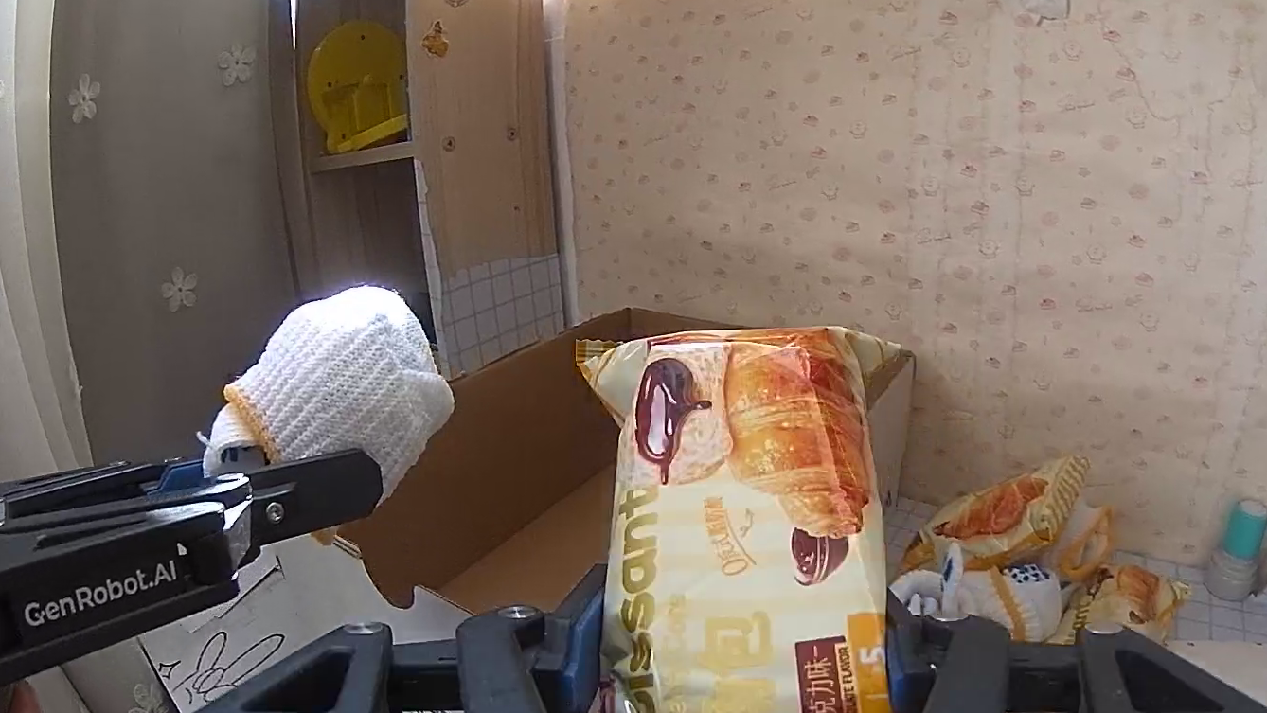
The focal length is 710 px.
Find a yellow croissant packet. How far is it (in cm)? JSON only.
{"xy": [747, 517], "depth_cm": 11.4}
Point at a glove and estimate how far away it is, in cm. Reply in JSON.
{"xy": [349, 392], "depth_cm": 18.4}
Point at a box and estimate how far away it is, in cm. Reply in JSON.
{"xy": [529, 458], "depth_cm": 45.6}
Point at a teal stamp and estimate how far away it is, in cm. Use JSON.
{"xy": [1244, 555], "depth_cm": 35.3}
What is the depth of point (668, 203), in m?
0.505
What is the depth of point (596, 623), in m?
0.107
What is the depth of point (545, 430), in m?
0.469
